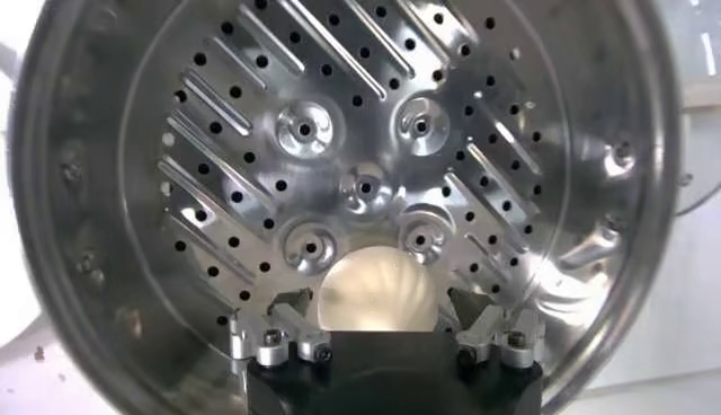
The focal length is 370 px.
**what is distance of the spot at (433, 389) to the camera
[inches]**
Close to 5.1 inches.

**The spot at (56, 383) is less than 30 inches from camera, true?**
yep

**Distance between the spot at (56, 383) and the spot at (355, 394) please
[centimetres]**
Approximately 41.5 centimetres.

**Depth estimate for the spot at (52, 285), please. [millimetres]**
Looks like 156 millimetres.

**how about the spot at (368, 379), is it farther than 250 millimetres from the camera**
nope

